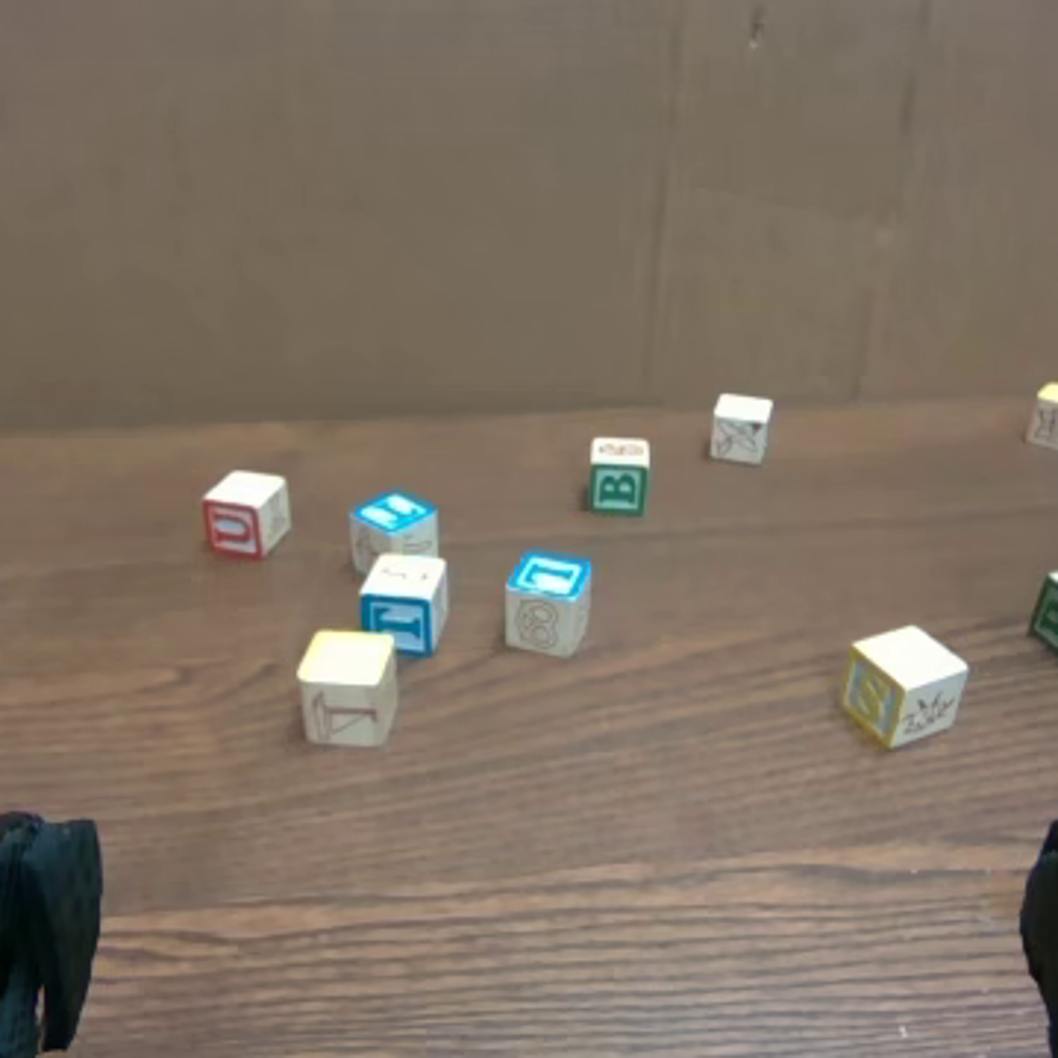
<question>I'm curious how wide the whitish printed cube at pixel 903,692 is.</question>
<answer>I'd put it at 4.7 cm.</answer>
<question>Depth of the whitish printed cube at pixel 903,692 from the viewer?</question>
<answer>33.9 cm.</answer>
